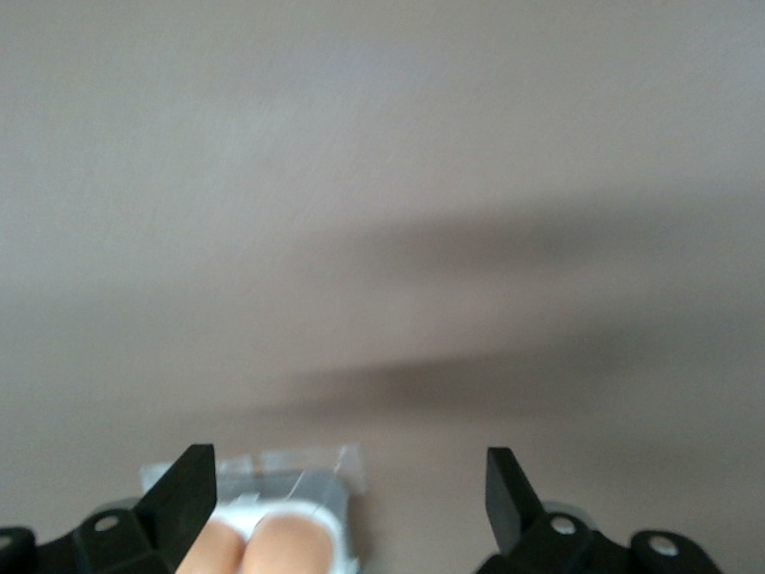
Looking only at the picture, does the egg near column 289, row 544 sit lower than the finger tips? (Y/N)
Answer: Y
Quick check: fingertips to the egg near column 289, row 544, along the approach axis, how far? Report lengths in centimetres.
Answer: 4.5
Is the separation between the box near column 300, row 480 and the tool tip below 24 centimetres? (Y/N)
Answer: Y
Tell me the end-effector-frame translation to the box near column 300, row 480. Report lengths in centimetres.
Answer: 3.5 to the left, 5.6 down, 8.5 forward
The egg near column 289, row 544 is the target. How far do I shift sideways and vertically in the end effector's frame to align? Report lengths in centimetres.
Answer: 3.4 to the left, 6.6 down
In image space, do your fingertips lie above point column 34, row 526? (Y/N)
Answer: Y
